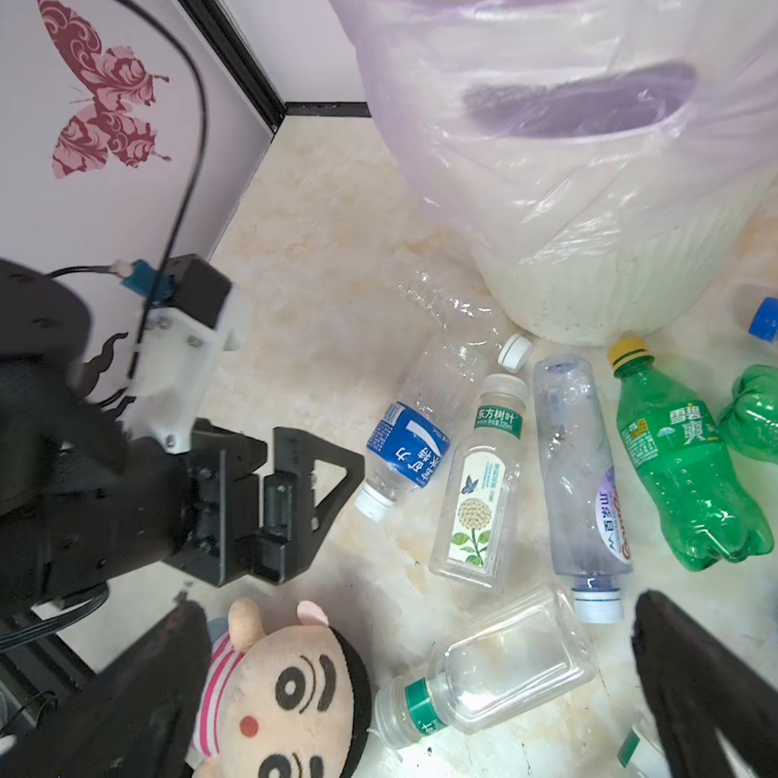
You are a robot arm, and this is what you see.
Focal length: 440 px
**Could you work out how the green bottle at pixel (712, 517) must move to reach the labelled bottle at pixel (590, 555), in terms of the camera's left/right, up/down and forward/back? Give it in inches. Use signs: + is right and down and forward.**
(-2.8, 1.2, 0.8)

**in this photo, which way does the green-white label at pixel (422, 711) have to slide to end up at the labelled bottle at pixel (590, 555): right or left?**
right

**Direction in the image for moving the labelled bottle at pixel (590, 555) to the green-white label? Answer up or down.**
down

